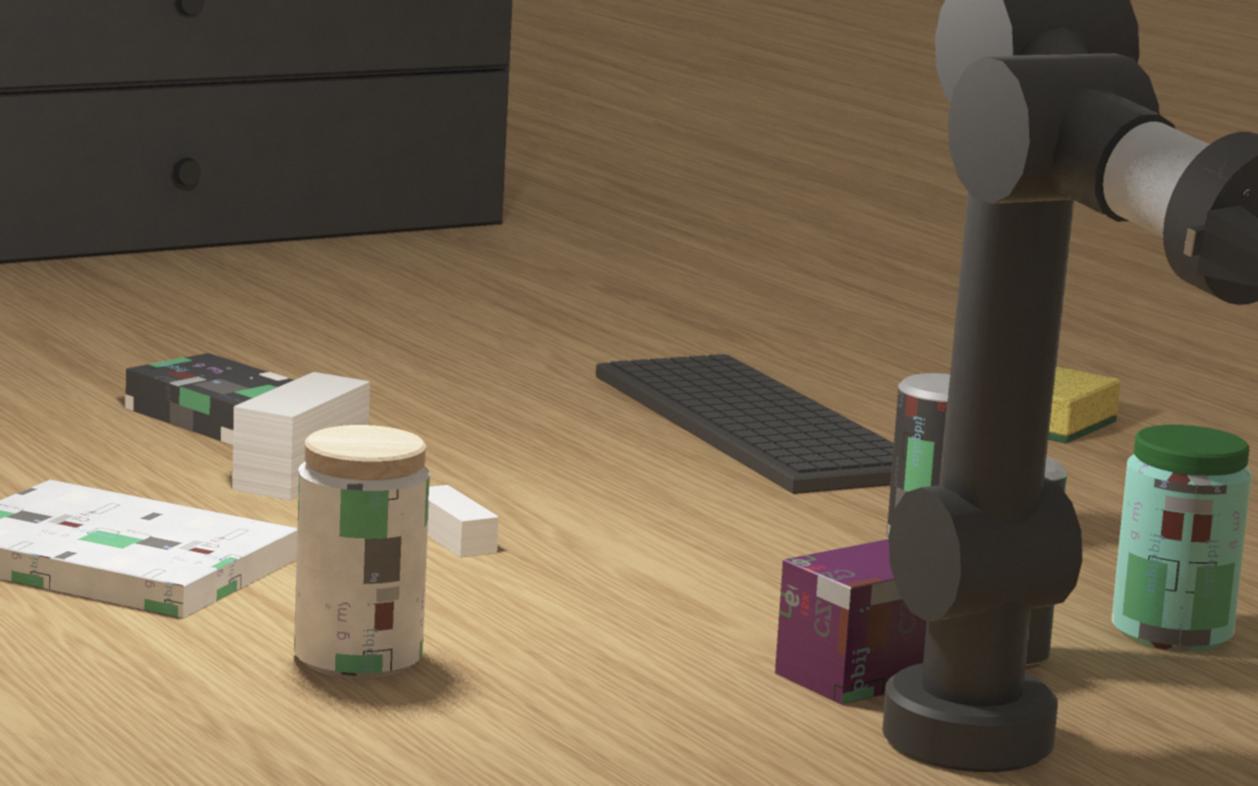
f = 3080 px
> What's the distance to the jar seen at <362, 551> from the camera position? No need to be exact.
1.9 m, roughly.
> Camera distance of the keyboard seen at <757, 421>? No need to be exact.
Roughly 2.5 m from the viewpoint.
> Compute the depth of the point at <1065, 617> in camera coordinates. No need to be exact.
Approximately 2.1 m.
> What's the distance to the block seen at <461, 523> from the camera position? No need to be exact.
The block seen at <461, 523> sits about 2.2 m away.
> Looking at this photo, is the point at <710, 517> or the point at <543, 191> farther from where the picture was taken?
The point at <543, 191>.
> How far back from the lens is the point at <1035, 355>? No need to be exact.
Looks like 1.8 m.
